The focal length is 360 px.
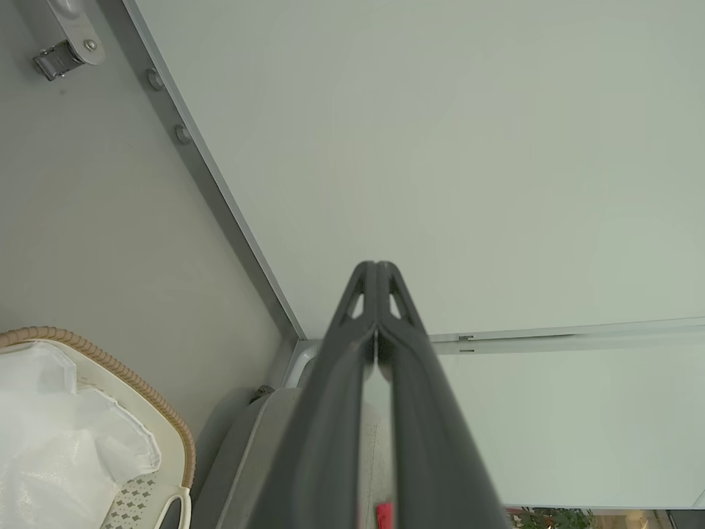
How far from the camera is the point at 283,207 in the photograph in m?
0.692

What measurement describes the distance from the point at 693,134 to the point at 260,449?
32.98 inches

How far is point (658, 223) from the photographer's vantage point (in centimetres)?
56.8

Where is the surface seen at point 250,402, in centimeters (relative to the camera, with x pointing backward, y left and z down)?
(-80.6, 22.5, 30.4)

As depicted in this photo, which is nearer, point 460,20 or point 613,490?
point 460,20

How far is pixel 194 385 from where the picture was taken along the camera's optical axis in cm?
66.4

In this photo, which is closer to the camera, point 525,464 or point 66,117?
point 66,117

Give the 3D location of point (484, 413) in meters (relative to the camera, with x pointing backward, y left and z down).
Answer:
(-0.986, -0.366, 0.411)

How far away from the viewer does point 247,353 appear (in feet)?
2.685

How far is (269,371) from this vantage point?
0.890m

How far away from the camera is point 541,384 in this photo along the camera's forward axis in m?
0.873

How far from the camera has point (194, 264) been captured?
69.1 cm

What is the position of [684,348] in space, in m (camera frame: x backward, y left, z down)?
(-0.725, -0.715, 0.182)

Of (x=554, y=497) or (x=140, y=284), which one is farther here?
(x=554, y=497)

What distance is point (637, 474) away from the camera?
1041mm

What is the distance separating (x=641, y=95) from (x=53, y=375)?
2.547 feet

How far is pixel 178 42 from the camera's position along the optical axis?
1.766 ft

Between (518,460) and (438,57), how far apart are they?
3.792ft

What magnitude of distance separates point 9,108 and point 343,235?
50.9cm

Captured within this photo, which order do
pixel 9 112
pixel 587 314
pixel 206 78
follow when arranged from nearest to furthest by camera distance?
pixel 9 112
pixel 206 78
pixel 587 314

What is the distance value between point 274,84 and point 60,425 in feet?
1.718

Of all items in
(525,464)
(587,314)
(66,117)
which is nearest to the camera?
(66,117)

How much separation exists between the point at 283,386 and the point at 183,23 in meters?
0.789
